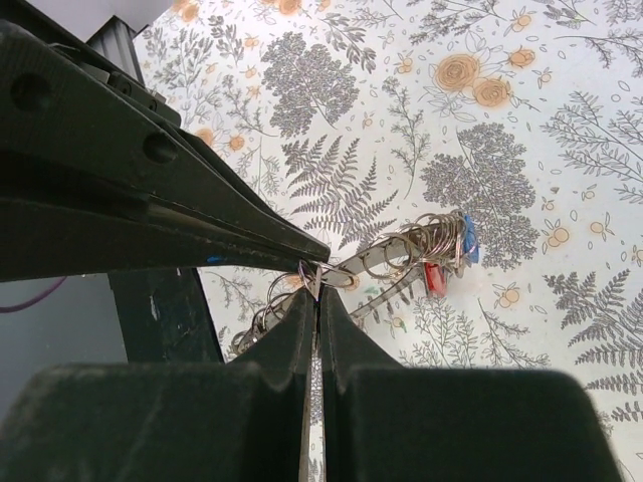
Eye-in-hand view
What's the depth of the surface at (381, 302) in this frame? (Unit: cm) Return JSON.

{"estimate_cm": 34.7}

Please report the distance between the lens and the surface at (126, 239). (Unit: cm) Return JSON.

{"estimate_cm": 11.0}

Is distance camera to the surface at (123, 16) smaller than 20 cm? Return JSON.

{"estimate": false}

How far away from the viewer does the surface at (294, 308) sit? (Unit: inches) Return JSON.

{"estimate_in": 4.6}

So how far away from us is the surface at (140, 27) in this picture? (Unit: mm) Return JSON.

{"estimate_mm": 615}

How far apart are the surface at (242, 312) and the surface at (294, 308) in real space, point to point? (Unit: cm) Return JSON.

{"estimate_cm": 30.2}

